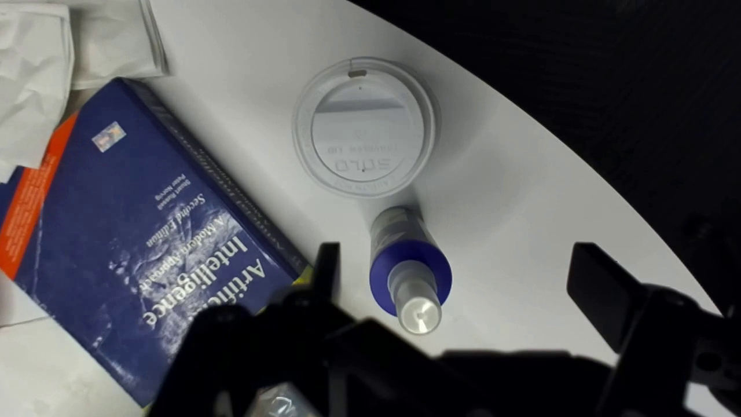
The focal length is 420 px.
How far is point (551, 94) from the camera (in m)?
1.176
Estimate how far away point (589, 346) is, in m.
0.417
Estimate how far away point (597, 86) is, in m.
1.174
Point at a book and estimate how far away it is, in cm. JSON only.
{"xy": [140, 242], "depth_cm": 34.7}
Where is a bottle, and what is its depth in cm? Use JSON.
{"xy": [410, 267], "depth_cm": 23.3}
